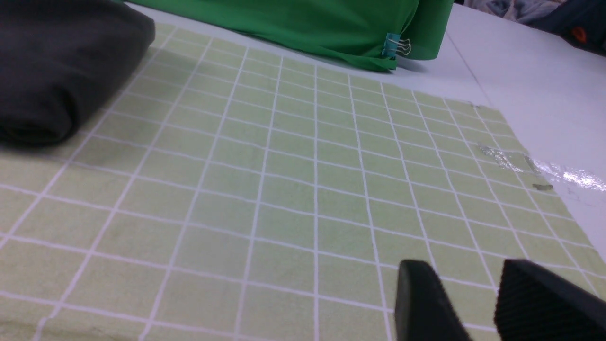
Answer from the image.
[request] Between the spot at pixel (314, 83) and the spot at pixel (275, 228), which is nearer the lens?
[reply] The spot at pixel (275, 228)
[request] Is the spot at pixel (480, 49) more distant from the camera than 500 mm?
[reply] Yes
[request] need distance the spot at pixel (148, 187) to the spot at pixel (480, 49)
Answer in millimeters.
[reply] 793 mm
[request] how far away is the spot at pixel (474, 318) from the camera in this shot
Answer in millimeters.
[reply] 307 mm
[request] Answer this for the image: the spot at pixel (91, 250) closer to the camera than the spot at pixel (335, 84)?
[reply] Yes
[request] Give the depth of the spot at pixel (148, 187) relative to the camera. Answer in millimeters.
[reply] 326 mm
